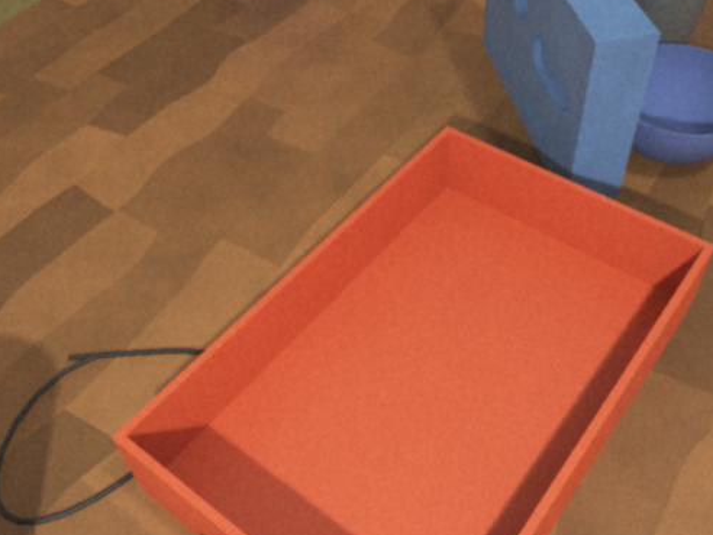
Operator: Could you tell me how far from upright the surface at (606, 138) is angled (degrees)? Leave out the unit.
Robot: 0
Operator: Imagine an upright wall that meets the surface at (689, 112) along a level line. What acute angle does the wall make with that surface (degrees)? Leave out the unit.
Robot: 48
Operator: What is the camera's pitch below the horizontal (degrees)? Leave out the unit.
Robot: 49
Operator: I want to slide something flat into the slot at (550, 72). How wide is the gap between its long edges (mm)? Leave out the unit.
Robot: 30
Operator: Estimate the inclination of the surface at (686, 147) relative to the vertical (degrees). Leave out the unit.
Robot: 11
